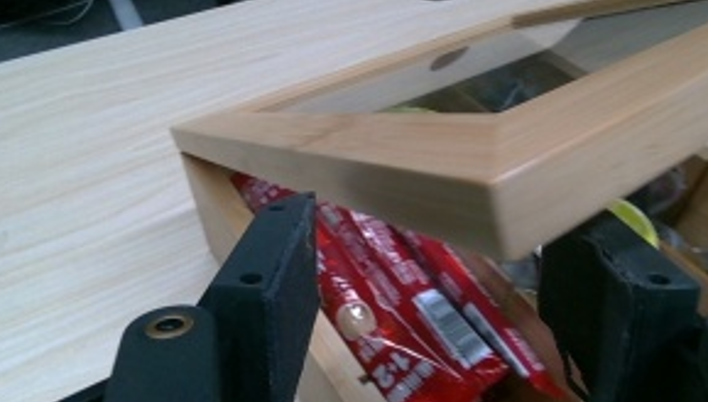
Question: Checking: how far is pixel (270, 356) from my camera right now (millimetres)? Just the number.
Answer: 75

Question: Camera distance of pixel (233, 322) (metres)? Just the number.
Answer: 0.074

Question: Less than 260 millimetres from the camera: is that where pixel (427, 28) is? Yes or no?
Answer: no

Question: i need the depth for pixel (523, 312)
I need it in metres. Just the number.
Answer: 0.199

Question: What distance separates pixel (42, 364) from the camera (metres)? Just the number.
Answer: 0.265

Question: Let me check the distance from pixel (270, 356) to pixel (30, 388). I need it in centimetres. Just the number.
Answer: 23.9

